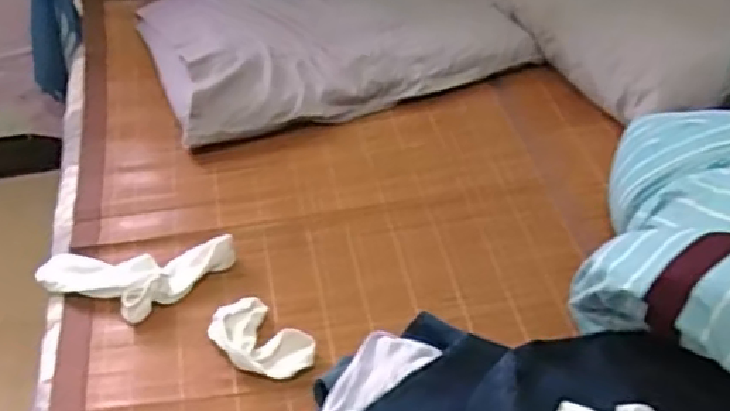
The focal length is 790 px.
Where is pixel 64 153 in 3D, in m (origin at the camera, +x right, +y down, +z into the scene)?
(-0.528, -0.092, 1.382)

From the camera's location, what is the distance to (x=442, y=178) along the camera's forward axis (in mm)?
1301

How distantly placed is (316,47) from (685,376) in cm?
86.2

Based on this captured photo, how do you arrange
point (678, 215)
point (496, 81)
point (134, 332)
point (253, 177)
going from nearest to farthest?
point (678, 215)
point (134, 332)
point (253, 177)
point (496, 81)

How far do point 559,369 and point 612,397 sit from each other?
0.060 m

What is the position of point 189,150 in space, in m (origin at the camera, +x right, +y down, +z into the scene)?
(-0.300, -0.094, 1.352)

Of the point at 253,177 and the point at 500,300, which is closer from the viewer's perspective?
the point at 500,300

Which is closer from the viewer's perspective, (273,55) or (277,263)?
(277,263)

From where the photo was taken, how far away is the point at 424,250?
3.870 ft

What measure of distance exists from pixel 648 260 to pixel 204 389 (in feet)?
1.801

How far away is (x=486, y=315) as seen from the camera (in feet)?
3.539

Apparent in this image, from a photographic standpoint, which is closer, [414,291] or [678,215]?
[678,215]

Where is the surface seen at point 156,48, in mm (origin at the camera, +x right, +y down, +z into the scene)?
(-387, -290, 1463)

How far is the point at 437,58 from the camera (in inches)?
56.71

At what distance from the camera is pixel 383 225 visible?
1.223 metres

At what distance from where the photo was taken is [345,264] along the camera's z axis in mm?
1160

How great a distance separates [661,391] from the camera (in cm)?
85.5

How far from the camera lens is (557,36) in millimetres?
1463

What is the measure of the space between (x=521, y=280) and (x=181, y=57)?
71.6 cm

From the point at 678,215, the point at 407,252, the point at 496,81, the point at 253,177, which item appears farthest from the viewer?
the point at 496,81

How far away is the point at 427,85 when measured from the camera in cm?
145.6

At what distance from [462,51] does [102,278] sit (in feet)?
2.432

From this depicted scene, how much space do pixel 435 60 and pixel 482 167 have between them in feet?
0.810
